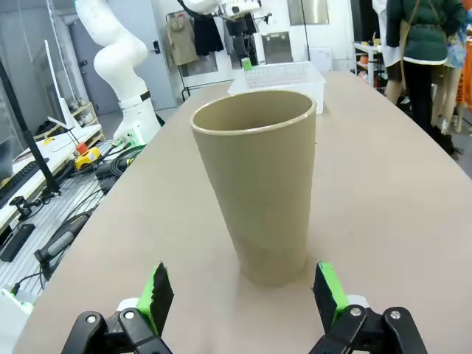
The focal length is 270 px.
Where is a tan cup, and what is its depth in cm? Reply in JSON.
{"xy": [254, 136], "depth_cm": 14.3}
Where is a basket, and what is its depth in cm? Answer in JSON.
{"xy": [256, 79], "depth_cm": 77.1}
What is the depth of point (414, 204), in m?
0.280
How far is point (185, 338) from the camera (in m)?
0.203
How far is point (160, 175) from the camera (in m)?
0.452
